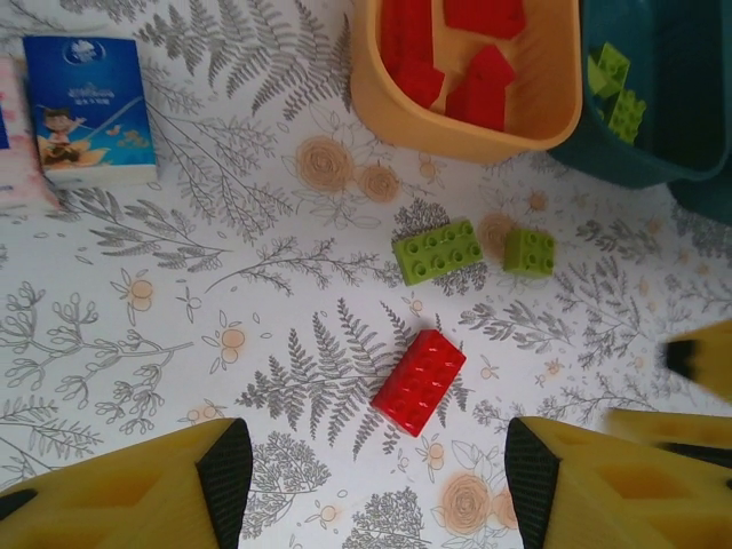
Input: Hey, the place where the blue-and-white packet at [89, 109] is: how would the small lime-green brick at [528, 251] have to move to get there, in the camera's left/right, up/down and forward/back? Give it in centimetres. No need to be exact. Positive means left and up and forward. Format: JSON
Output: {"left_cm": 26, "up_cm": 7, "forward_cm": -11}
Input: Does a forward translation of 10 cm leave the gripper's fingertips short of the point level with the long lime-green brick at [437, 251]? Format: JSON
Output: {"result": true}
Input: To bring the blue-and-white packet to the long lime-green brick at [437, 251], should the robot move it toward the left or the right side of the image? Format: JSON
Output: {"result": "right"}
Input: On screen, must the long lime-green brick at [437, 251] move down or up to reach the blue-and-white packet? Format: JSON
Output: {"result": "up"}
